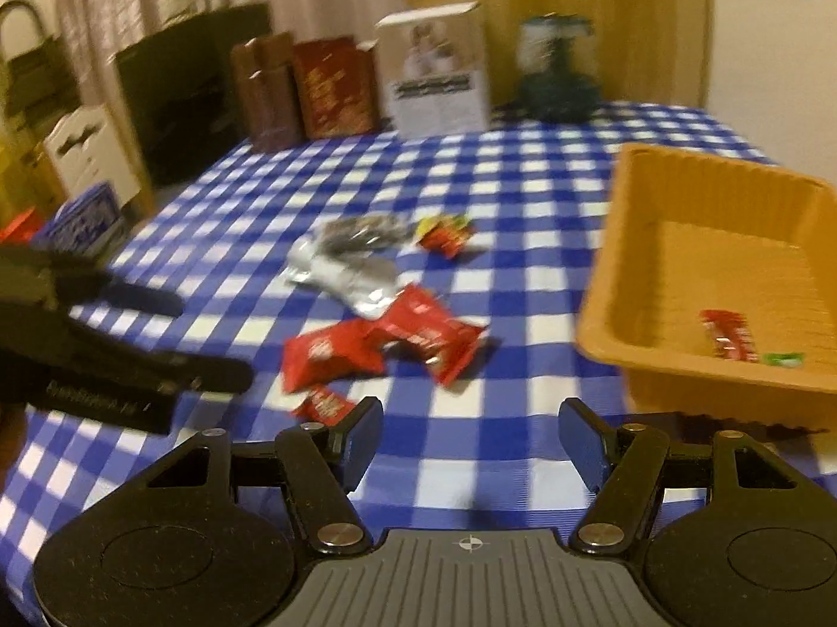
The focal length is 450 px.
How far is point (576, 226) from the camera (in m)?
0.385
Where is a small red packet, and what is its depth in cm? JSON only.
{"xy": [334, 351], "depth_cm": 26.3}
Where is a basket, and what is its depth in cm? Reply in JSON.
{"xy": [701, 230], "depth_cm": 36.2}
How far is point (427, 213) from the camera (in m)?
0.431
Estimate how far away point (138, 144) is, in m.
0.814
